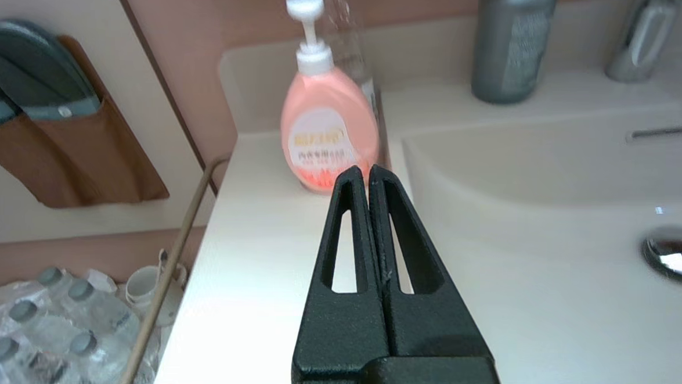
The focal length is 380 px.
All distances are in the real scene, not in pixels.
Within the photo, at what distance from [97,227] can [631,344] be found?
2.955 ft

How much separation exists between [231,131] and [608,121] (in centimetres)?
55.1

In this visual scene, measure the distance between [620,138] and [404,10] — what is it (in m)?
0.324

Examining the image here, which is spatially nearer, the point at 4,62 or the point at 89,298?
the point at 4,62

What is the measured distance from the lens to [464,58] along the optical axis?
547 mm

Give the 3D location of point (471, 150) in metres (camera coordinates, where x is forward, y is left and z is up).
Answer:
(0.493, -0.169, 0.054)

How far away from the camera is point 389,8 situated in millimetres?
521

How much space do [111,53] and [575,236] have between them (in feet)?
2.170

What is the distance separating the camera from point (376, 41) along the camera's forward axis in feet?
1.773

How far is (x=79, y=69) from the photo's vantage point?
1.672ft

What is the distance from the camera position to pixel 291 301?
394 mm

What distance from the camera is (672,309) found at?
0.373 m

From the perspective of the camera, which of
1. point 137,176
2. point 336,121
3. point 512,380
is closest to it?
point 512,380

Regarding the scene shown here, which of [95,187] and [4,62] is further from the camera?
[95,187]

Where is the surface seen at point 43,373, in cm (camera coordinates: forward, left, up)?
(68.2, 56.0, -34.1)

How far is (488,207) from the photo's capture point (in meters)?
0.506

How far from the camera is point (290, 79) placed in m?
0.561

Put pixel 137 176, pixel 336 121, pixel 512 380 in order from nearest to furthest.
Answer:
pixel 512 380 < pixel 336 121 < pixel 137 176

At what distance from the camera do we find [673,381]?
328mm

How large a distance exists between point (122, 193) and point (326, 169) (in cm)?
44.0

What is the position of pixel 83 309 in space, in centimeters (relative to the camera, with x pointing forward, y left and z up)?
(70.1, 49.6, -22.7)

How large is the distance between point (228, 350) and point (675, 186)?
560 mm

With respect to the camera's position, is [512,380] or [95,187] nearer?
[512,380]
